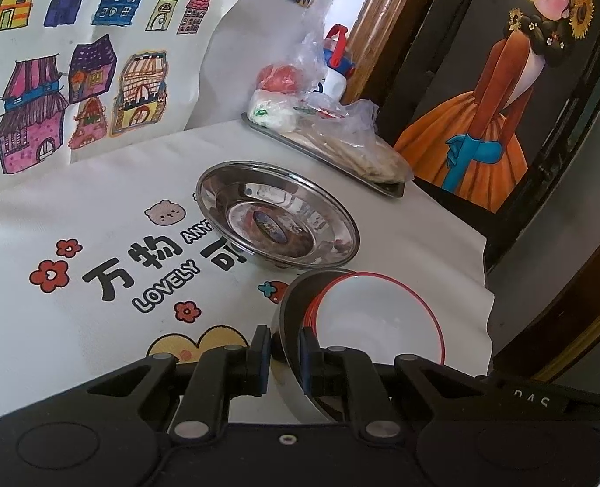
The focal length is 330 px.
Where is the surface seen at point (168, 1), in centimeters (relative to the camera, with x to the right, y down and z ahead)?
(-14.1, -27.0, 26.7)

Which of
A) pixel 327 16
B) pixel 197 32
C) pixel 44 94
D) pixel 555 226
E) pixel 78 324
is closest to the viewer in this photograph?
pixel 78 324

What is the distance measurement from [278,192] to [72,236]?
0.22 m

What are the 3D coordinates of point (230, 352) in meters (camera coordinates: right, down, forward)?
(-0.022, 0.035, 0.100)

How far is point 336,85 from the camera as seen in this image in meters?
0.58

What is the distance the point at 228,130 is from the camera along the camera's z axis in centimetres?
49.3

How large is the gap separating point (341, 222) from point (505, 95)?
93.9 centimetres

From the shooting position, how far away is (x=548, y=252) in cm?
119.3

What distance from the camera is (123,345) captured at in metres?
0.18

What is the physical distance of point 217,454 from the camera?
5.0cm

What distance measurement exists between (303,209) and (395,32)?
1.762ft

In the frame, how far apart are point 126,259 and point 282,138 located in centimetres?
36.4

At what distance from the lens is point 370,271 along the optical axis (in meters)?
0.35

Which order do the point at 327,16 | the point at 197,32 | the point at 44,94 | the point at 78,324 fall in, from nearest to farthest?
the point at 78,324 < the point at 44,94 < the point at 197,32 < the point at 327,16

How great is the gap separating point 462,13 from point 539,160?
2.295 feet

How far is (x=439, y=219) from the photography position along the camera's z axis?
55.9cm

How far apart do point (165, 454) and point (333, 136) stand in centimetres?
52.0

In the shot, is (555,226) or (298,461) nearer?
(298,461)

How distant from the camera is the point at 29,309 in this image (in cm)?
15.9

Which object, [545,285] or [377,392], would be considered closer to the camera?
[377,392]

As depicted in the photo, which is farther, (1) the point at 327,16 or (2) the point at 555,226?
(2) the point at 555,226

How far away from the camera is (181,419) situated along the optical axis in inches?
2.32

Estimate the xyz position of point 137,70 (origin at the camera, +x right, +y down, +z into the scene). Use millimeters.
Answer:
(-180, -199, 300)
